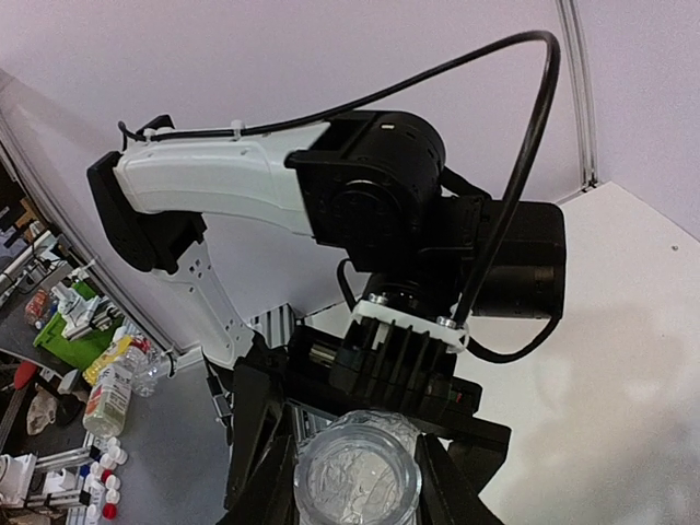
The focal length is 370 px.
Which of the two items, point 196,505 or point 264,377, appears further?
point 196,505

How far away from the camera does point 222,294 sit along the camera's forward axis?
427 millimetres

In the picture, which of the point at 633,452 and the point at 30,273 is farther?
the point at 30,273

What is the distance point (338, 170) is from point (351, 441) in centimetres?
11.9

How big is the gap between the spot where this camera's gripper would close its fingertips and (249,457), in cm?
9.1

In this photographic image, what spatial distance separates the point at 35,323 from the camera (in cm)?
118.7

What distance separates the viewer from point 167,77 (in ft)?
1.577

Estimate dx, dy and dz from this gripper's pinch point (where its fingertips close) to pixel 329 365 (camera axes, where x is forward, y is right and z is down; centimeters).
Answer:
(8.5, -1.2, -0.1)

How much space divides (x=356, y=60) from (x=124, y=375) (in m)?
0.816

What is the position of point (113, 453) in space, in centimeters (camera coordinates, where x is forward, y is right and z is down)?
(57.3, -47.8, 38.5)

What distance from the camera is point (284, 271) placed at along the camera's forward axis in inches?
28.56

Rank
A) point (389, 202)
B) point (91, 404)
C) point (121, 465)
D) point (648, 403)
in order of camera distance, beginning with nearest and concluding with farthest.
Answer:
1. point (389, 202)
2. point (648, 403)
3. point (121, 465)
4. point (91, 404)

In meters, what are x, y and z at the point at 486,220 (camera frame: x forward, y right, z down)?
(0.194, 0.073, -0.022)

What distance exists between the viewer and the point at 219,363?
472mm

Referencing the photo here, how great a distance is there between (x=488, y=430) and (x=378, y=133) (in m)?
0.154

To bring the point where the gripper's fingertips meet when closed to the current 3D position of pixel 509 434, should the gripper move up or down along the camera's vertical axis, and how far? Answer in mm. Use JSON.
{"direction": "down", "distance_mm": 29}

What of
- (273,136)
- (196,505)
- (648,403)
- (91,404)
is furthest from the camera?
(91,404)

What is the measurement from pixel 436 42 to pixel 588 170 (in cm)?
45.8

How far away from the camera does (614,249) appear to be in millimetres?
532

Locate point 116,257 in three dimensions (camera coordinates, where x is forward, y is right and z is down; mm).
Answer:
(631, -459, -7)

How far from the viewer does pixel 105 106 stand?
48.0cm

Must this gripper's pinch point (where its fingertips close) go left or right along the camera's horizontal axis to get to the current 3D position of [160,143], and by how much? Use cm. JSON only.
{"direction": "left", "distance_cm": 14.5}

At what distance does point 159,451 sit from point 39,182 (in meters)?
0.549

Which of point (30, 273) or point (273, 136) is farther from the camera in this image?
point (30, 273)

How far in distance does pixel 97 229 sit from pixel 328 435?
0.700m

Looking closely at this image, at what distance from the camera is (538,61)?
0.572 meters

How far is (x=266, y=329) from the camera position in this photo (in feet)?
2.406
